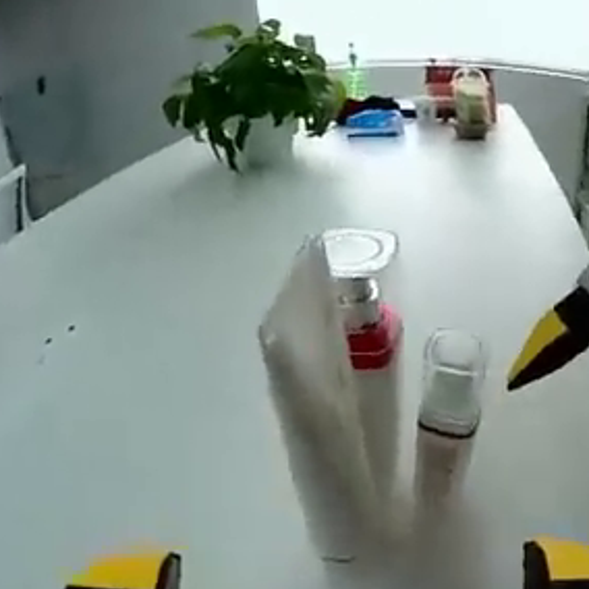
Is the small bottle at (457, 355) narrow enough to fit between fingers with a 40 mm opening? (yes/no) yes
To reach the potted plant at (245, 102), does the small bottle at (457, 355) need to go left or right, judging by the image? left
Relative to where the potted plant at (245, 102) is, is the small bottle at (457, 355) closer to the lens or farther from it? closer
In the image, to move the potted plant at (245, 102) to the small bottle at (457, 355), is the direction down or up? down
